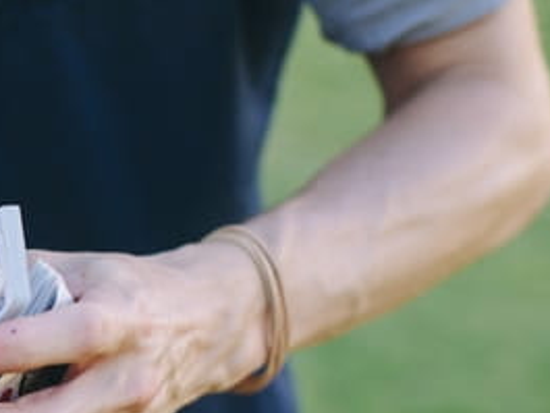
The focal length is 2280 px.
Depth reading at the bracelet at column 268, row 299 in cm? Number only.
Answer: 68.9
